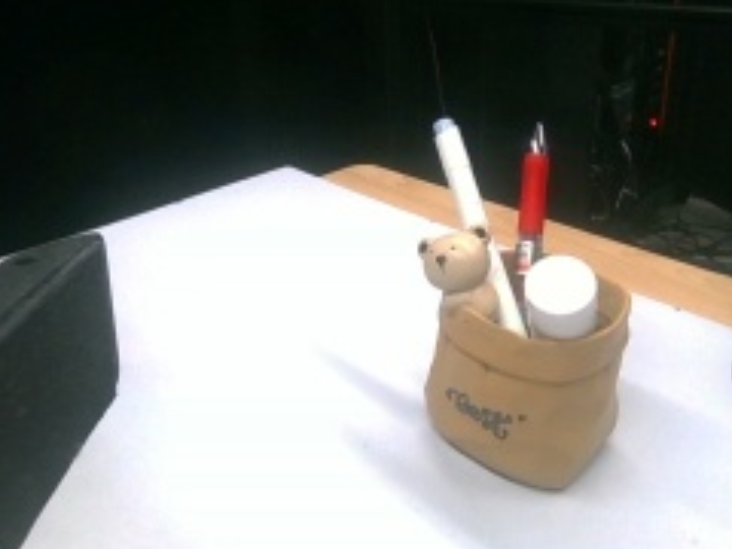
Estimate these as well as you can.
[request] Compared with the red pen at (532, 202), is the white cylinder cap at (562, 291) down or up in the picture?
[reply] Down
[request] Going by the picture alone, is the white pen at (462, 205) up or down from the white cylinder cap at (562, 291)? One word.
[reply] Up
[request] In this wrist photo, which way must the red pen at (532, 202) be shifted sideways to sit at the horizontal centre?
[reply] Left
